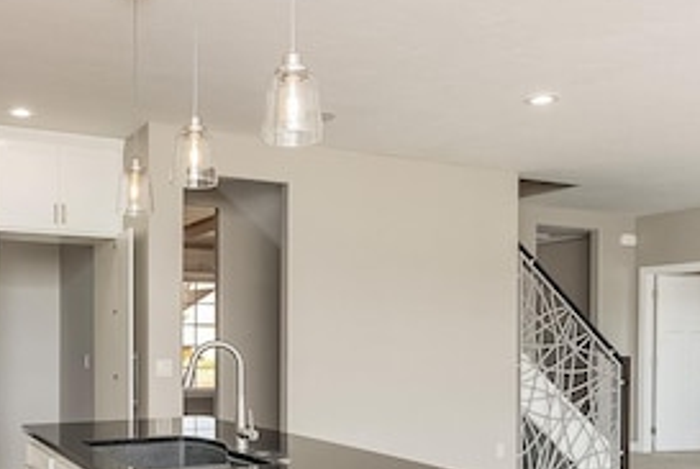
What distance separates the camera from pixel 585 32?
3911 mm

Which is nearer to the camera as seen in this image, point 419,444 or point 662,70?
point 662,70

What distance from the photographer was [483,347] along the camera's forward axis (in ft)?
21.2

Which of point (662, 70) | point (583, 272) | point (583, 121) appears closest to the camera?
point (662, 70)

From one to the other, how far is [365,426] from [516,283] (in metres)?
1.93

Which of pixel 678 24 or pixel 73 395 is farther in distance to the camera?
pixel 73 395

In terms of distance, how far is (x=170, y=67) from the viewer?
402 centimetres

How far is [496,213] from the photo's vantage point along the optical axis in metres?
6.69

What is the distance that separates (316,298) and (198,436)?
2.80 metres

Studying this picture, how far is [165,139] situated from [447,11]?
2.12m

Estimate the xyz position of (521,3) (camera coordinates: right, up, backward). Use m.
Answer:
(0.69, 0.95, -3.56)

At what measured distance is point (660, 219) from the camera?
358 inches

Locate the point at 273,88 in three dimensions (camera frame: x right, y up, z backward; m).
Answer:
(-0.22, 0.38, -2.10)

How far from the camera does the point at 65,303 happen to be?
6341 millimetres

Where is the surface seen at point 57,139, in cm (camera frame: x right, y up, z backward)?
(-197, 63, -500)

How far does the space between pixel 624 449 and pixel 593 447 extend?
258 millimetres

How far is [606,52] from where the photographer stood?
4.19 m

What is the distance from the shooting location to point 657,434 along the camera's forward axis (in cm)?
895

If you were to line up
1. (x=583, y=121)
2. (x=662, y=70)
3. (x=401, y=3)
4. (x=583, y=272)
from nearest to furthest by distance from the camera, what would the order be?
(x=401, y=3) → (x=662, y=70) → (x=583, y=121) → (x=583, y=272)

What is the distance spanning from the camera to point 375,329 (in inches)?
232

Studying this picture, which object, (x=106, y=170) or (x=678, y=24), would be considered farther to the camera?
(x=106, y=170)

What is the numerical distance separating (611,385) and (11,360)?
555 centimetres

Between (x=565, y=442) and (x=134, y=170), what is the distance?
5.62 metres
